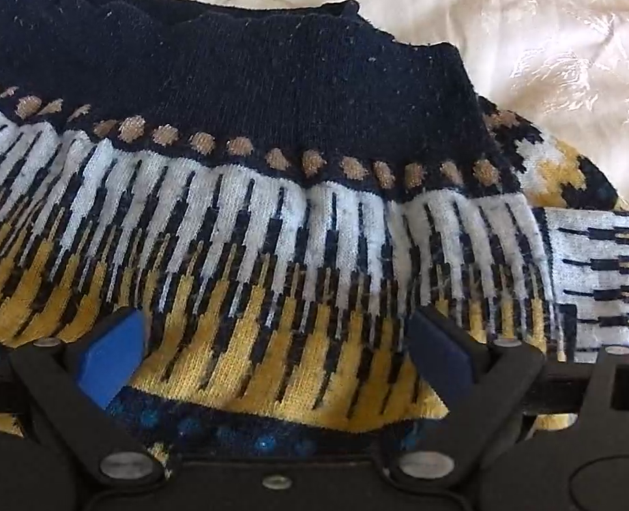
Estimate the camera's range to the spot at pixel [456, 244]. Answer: 17.1 centimetres.
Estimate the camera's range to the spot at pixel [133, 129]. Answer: 18.6 centimetres.
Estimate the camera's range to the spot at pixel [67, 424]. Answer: 6.6 centimetres.
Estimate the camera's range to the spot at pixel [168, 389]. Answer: 14.3 centimetres.
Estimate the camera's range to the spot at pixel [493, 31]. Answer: 23.7 centimetres.
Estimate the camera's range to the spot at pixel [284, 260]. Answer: 16.8 centimetres.
